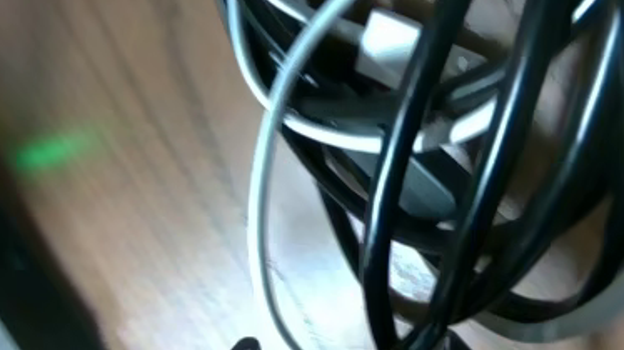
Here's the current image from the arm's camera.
Between point <332, 69> and point <142, 210>, the one more in the foreground is point <332, 69>.
Between point <99, 192> and point <421, 284>, the one more in the foreground is point <421, 284>.
Between point <277, 105> and point <546, 37>, the one more in the foreground is point <546, 37>.
From the lens, point <10, 34> is about 20.4 centimeters away.
